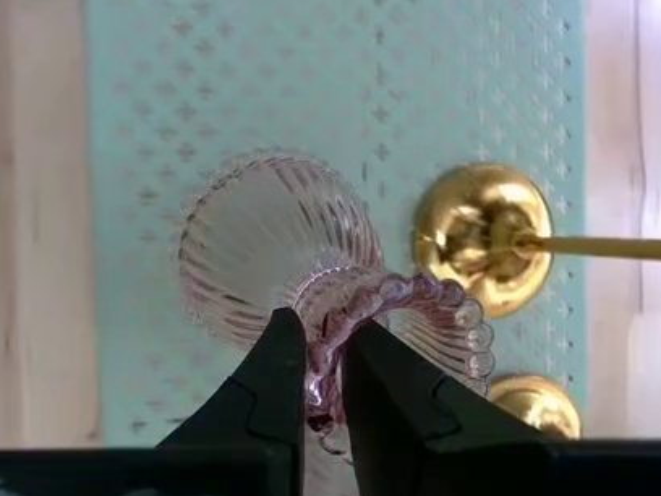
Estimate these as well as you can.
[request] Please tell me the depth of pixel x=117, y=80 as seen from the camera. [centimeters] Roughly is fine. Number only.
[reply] 24
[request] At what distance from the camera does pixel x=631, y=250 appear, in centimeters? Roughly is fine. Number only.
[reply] 17
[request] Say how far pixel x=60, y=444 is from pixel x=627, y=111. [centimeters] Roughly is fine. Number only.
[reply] 47
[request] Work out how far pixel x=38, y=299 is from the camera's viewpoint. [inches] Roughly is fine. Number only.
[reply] 12
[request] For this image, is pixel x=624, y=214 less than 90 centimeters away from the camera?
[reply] yes
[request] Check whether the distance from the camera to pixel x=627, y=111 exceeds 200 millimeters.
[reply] yes
